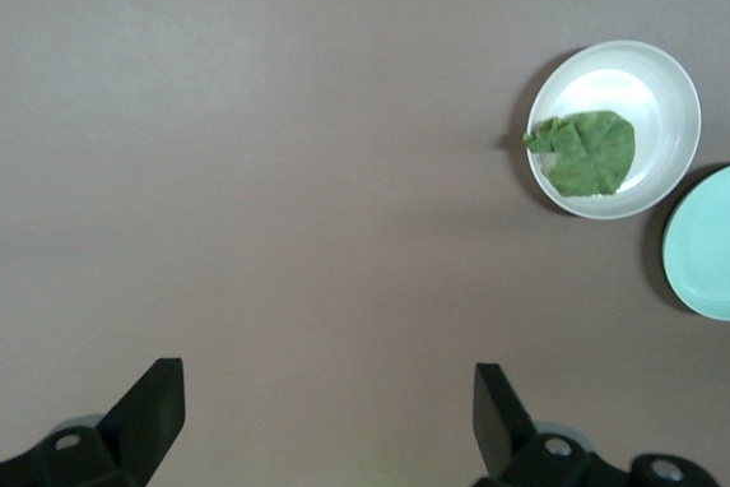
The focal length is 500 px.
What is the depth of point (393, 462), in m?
0.662
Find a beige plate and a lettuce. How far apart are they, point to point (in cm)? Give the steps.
Beige plate: at (650, 92), depth ≈ 55.9 cm
Lettuce: at (586, 151), depth ≈ 56.2 cm
Difference across the image ≈ 9.8 cm
Depth difference = 56.2 - 55.9 = 0.3 cm
Straight-line distance = √(difference across the image² + depth difference²) = √(9.8² + 0.3²) = 9.8 cm
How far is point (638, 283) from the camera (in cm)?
61.7
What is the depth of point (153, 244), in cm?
58.7
